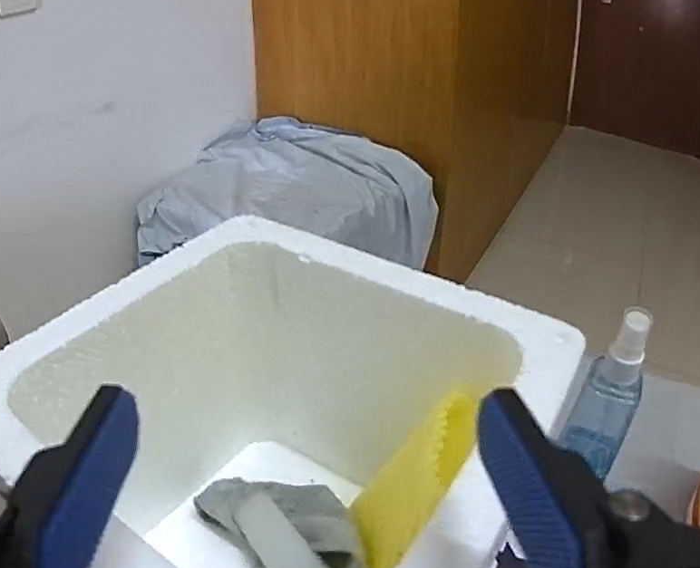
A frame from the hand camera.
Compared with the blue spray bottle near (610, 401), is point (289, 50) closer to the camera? No
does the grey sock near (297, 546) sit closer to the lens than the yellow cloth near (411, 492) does No
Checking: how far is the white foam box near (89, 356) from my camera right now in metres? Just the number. 0.2
